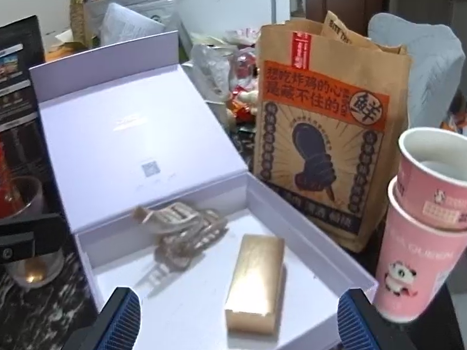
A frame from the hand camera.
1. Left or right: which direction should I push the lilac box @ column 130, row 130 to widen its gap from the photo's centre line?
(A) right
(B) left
B
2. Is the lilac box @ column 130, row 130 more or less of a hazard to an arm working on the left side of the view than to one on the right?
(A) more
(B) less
A
